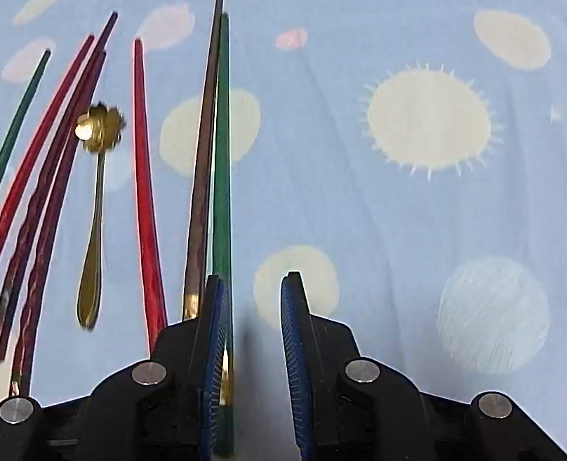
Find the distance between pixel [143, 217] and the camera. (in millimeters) 190
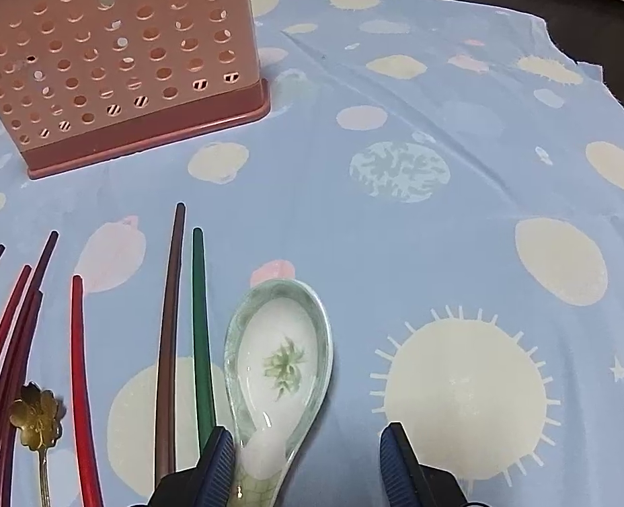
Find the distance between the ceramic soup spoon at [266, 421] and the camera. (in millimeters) 128
